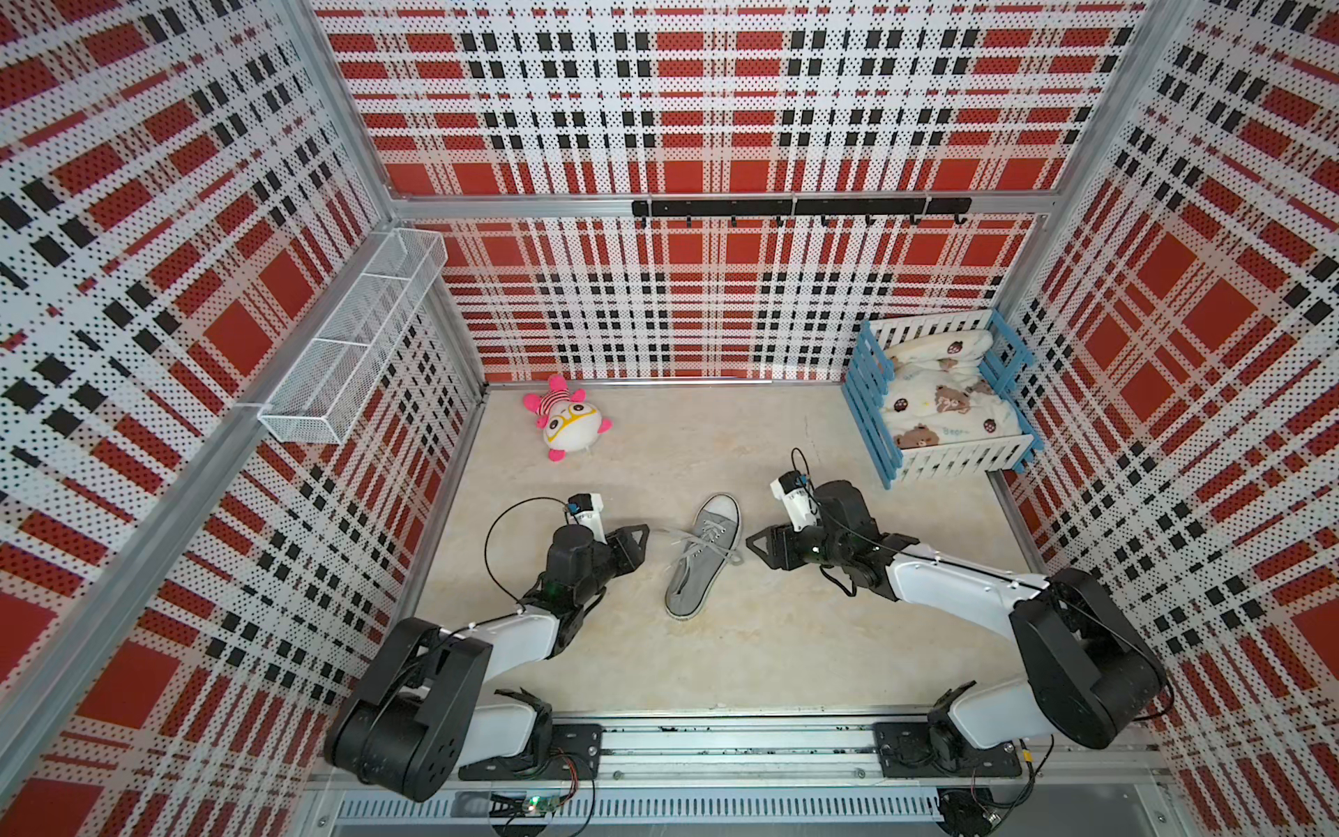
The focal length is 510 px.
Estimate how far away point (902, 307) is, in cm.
113.0
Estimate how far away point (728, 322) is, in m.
1.174
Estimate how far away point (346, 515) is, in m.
0.820
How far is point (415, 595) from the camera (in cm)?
92.3
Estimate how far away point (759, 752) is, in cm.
75.8
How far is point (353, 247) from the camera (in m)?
0.843
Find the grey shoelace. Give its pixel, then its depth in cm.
(710, 533), 92.9 cm
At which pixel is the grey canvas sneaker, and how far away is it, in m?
(717, 526), 0.944 m
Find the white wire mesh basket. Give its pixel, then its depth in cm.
(310, 405), 68.9 cm
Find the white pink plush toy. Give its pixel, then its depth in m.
(568, 421), 1.060 m
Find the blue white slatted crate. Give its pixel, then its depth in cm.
(919, 465), 102.1 cm
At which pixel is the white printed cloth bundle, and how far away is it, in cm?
(936, 392), 106.4 cm
